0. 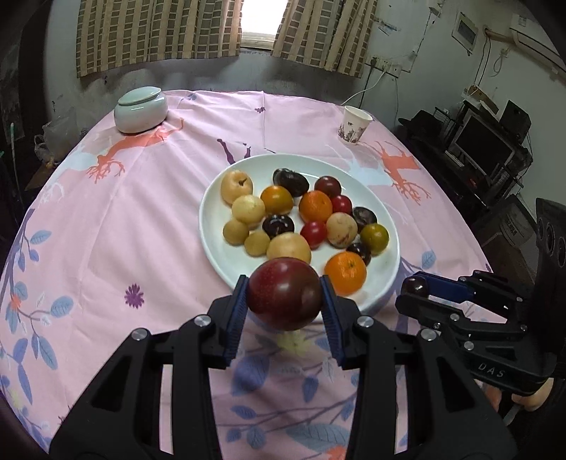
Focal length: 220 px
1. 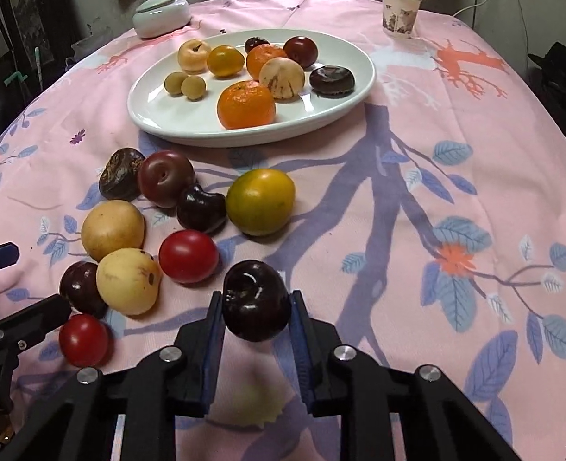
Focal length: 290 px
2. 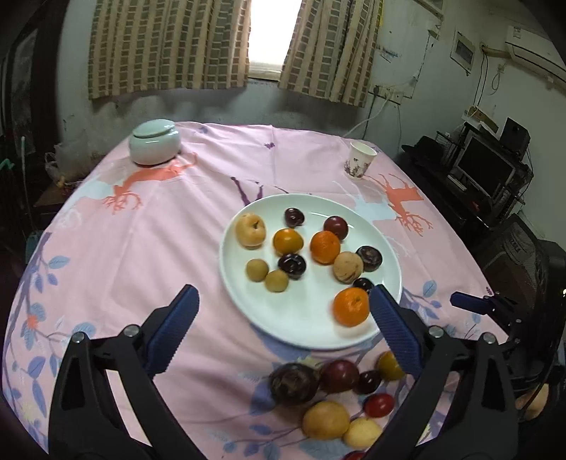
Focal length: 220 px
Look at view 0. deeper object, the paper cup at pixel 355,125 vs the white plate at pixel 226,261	The paper cup
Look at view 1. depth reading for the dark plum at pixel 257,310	10 cm
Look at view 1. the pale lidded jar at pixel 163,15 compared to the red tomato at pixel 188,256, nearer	The red tomato
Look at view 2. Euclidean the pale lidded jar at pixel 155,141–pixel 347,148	56 cm
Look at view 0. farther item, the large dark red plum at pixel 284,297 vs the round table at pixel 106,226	The round table
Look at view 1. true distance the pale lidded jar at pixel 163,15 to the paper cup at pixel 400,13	47 cm
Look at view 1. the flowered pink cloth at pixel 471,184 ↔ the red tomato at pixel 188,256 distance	21 cm
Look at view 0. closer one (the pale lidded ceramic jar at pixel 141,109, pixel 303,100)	The pale lidded ceramic jar at pixel 141,109
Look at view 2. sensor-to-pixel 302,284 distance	27 cm
